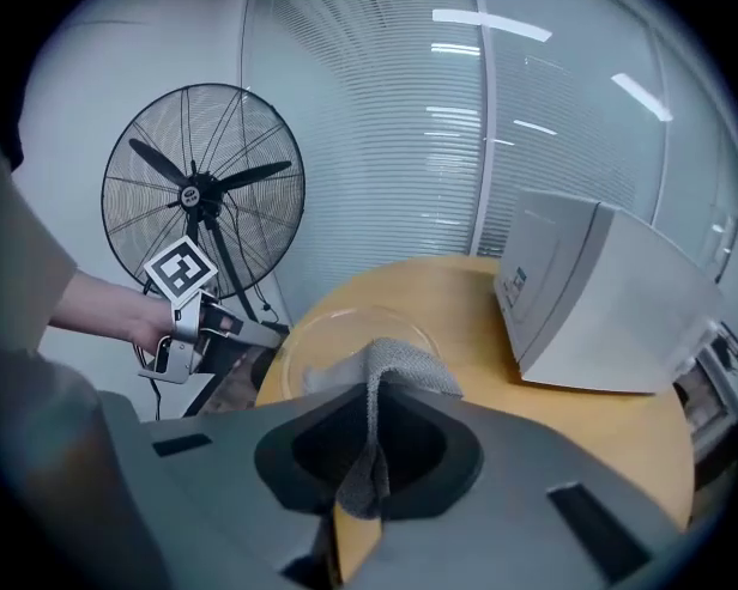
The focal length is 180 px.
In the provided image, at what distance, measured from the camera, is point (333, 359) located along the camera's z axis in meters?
0.279

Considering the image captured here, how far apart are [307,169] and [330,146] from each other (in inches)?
5.76

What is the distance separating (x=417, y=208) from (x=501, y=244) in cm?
38.4

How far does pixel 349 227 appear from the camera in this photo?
0.800m

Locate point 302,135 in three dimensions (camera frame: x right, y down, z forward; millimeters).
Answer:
(-293, -695, 615)

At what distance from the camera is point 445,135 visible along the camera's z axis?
0.504 m

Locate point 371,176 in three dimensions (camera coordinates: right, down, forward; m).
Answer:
(0.010, -0.483, 0.660)

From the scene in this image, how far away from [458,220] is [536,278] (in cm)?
54.3

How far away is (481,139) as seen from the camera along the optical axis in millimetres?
471

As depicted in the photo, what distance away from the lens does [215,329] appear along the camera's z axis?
17.8 cm

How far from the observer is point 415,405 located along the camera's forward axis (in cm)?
7.4

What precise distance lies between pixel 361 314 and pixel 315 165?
28.26 inches

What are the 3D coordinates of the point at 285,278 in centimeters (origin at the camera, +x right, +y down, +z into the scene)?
(-49.9, -10.0, 103.0)

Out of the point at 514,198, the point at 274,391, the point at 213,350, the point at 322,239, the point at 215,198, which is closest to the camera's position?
the point at 213,350

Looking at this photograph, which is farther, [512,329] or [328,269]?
[328,269]

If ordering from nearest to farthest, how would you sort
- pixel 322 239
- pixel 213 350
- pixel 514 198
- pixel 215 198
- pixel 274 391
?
pixel 213 350, pixel 274 391, pixel 215 198, pixel 514 198, pixel 322 239

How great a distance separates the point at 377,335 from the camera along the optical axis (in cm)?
31.5

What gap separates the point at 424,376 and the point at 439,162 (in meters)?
0.758

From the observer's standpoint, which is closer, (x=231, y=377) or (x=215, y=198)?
(x=215, y=198)

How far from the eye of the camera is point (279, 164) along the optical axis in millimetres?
520

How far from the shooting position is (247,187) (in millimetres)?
530

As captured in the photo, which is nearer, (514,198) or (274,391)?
(274,391)
